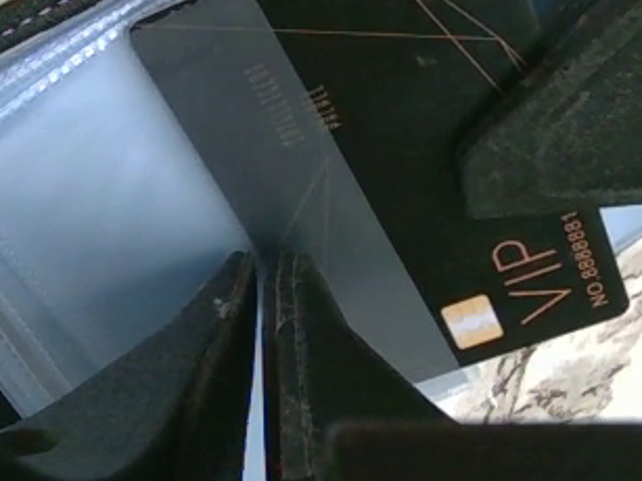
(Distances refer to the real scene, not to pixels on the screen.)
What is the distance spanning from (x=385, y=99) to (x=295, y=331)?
0.146ft

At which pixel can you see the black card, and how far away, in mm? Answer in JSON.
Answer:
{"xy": [394, 63], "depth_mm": 132}

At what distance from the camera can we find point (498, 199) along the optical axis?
0.139 meters

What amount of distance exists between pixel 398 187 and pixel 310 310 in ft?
0.124

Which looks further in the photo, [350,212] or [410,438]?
[350,212]

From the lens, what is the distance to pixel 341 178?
0.143 meters

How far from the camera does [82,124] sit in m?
0.131

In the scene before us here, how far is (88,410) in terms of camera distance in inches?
3.27

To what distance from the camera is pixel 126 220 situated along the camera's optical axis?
13.8 cm

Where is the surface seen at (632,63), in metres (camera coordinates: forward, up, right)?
(0.122, 0.024, 0.042)

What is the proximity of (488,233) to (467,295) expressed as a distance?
13 mm

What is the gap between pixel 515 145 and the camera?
133mm

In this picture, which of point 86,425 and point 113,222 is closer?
point 86,425

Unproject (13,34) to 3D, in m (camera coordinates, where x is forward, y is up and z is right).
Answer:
(0.126, 0.029, -0.044)

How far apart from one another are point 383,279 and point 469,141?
0.031 m

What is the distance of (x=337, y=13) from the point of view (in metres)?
0.128

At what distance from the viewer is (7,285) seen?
133 mm

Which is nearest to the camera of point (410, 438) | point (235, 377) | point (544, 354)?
point (410, 438)
